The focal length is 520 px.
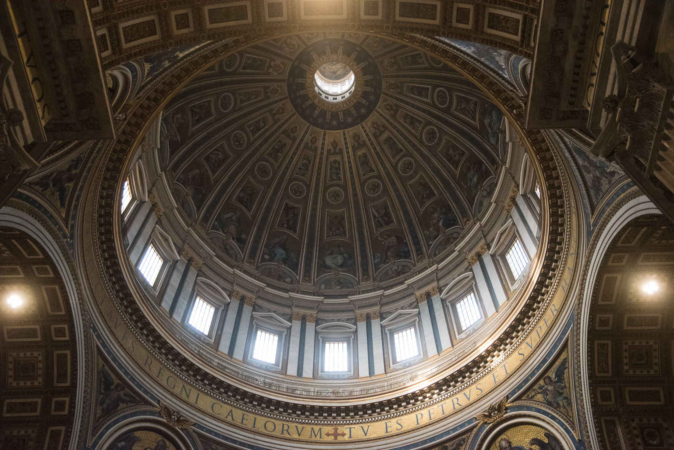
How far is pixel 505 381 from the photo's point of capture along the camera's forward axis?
17562 millimetres

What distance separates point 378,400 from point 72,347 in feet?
35.9

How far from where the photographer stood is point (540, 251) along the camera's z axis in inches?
702

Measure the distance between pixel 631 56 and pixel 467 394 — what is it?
13507 mm

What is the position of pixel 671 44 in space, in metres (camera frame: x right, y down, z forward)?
(4.93, -2.66, 7.64)

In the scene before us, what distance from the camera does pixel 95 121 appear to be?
35.3ft

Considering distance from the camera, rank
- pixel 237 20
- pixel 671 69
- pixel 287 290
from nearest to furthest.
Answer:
pixel 671 69
pixel 237 20
pixel 287 290

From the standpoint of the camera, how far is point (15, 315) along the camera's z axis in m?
15.2

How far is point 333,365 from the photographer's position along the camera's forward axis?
24.1 m

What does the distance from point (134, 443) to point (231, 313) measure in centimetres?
854

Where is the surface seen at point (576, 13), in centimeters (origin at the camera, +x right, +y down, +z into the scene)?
(440, -389, 955)

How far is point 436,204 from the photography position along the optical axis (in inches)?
1206

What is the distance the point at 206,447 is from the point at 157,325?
4.60 meters

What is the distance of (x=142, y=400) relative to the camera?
55.9 ft

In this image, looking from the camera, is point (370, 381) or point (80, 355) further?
point (370, 381)

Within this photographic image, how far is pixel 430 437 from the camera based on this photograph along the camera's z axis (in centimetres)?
1822

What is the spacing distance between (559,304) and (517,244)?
18.7 ft

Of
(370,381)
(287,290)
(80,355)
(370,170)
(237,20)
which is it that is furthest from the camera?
(370,170)

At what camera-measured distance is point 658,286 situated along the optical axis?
596 inches

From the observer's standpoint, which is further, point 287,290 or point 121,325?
point 287,290

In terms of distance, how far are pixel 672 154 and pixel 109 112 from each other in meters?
10.4

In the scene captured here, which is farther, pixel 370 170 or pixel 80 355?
pixel 370 170

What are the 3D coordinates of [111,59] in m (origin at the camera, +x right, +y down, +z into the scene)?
(-4.98, -3.65, 11.43)
